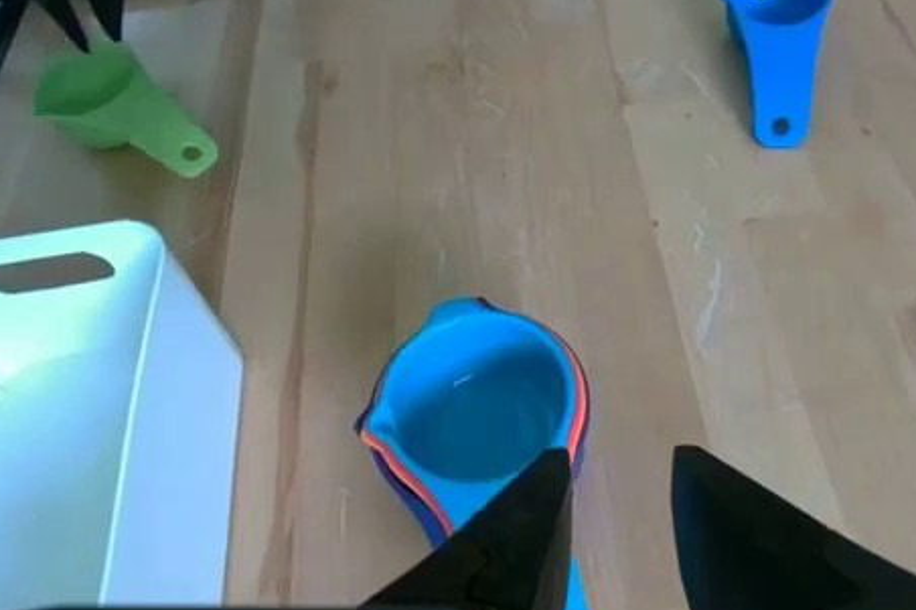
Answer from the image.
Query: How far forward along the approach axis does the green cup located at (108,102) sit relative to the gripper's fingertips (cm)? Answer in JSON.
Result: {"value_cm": 32.2}
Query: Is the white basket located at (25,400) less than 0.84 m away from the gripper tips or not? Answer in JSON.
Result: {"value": true}
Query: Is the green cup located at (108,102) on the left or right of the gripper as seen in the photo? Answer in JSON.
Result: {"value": "left"}
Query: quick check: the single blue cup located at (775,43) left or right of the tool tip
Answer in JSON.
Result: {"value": "right"}
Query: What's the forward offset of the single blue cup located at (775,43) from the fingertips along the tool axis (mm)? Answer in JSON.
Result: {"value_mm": 322}
